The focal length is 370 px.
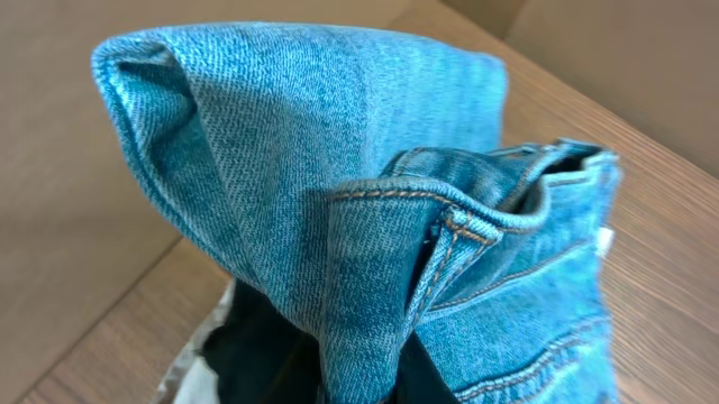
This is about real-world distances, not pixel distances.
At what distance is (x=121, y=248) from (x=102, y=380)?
0.356 feet

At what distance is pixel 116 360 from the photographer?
11.57 inches

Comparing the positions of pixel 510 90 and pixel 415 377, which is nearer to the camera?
pixel 415 377

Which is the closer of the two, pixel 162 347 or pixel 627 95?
pixel 162 347

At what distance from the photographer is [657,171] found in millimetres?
408

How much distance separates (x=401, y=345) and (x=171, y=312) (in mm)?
299

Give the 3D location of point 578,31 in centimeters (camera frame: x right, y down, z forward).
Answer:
(23.6, -18.7, 39.4)

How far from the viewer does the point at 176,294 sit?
31.4 centimetres

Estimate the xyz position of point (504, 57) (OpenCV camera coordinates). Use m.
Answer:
(0.174, -0.176, 0.439)

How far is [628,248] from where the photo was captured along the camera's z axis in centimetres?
37.3

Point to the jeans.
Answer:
(337, 168)

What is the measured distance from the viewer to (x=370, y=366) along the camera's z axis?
0.068 meters

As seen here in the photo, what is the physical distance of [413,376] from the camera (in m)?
0.062

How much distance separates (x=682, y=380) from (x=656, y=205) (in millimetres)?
174

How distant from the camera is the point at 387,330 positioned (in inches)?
2.76

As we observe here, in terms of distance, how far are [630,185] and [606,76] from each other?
126 mm

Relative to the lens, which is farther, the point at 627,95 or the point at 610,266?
the point at 627,95

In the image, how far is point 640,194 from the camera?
1.299 ft
